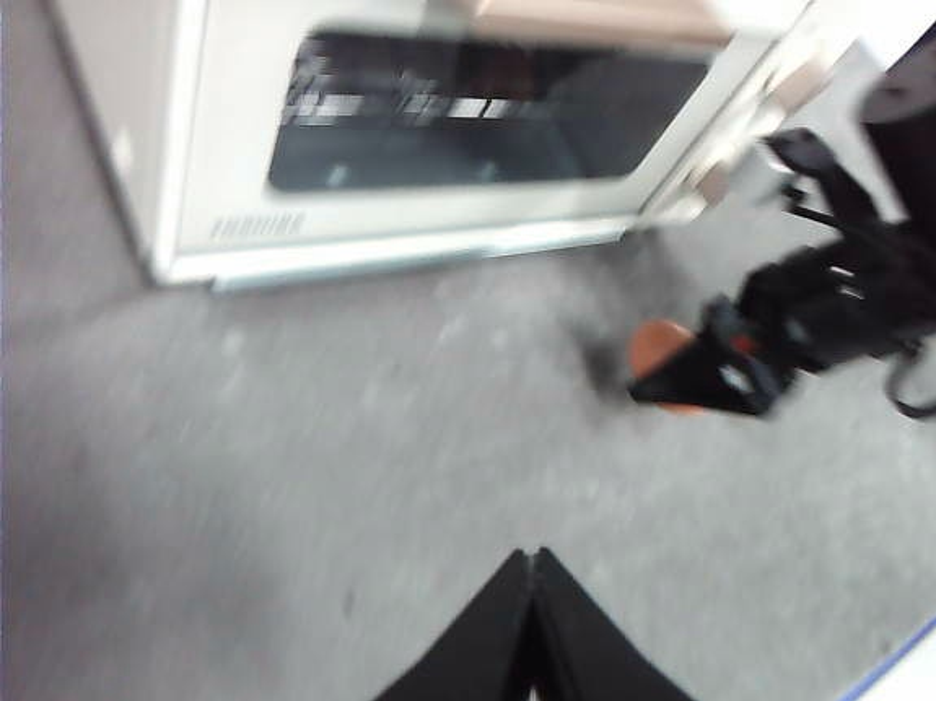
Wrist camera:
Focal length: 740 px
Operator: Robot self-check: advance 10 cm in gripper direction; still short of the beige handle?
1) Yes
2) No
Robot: 1) Yes
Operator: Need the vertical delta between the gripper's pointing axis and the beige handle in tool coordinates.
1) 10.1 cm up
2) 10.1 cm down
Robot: 1) 10.1 cm up
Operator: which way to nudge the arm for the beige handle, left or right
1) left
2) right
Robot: 2) right
